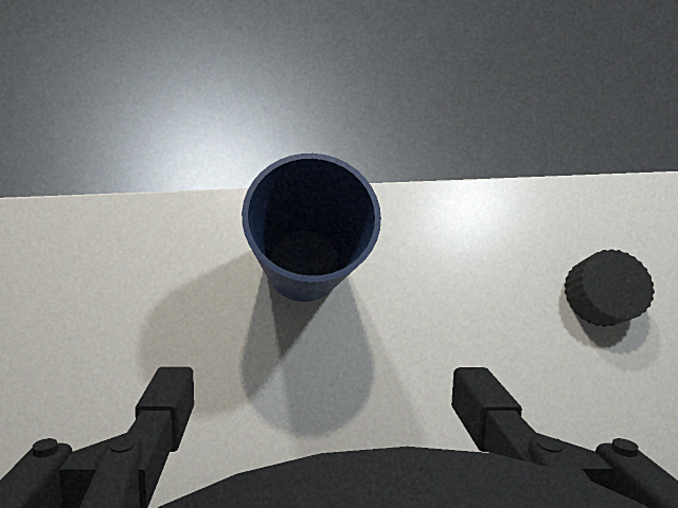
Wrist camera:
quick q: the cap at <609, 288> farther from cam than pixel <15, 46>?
No.
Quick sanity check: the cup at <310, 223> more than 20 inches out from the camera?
No.
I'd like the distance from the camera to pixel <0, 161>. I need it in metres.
1.188 metres.
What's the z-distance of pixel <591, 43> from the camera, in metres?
1.462 metres.
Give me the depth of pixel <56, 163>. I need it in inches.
47.3 inches.
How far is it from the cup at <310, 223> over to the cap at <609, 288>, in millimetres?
178 millimetres.
